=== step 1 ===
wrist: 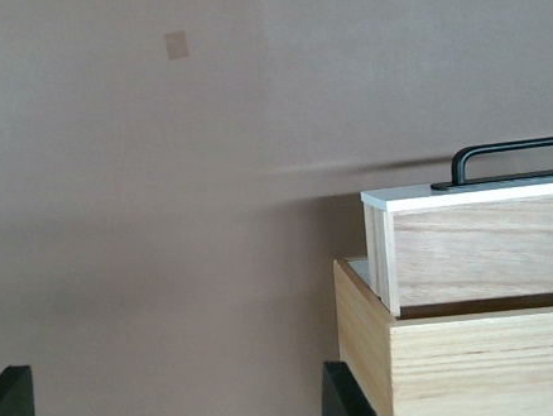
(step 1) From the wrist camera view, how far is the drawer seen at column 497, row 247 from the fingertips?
346 mm
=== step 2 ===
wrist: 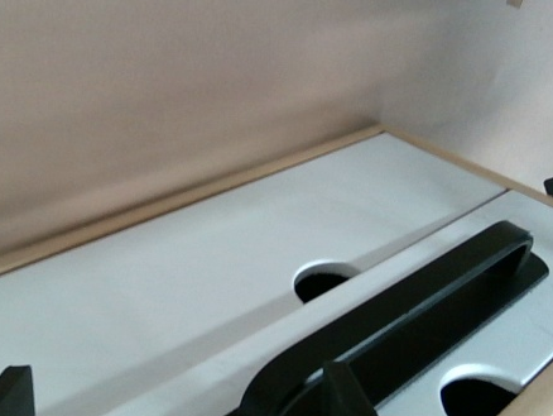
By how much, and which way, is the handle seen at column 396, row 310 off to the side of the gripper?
82 mm to the right
